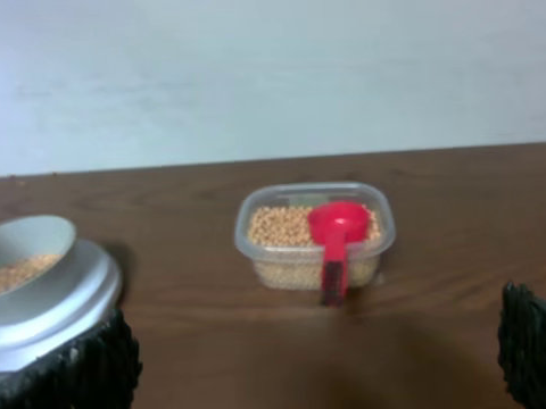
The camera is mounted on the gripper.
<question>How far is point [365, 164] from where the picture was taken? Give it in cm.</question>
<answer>60.6</answer>
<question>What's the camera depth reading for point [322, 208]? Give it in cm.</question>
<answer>40.5</answer>
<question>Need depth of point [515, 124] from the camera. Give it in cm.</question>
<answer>59.4</answer>
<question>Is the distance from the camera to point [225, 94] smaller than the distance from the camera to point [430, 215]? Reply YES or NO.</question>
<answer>NO.</answer>
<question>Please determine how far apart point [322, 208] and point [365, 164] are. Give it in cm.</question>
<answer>23.5</answer>
